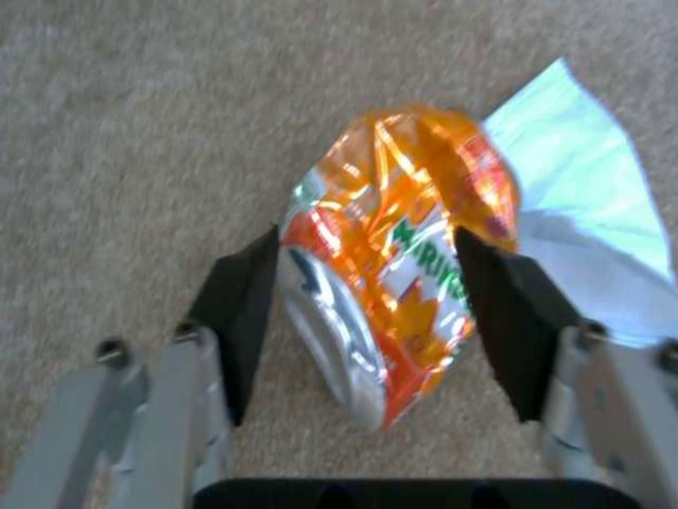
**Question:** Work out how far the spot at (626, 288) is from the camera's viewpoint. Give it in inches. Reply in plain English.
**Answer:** Along the camera's viewing axis, the spot at (626, 288) is 7 in out.

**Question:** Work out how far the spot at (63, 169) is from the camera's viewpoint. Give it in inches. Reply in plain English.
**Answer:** Along the camera's viewing axis, the spot at (63, 169) is 8 in out.

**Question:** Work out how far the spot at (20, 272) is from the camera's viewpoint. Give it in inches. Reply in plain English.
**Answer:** Along the camera's viewing axis, the spot at (20, 272) is 7 in out.

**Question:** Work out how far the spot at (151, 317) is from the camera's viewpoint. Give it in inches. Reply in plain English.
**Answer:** Along the camera's viewing axis, the spot at (151, 317) is 7 in out.

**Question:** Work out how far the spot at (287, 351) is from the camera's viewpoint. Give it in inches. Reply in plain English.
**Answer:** Along the camera's viewing axis, the spot at (287, 351) is 7 in out.

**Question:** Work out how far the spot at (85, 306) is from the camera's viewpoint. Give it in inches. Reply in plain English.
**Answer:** Along the camera's viewing axis, the spot at (85, 306) is 7 in out.

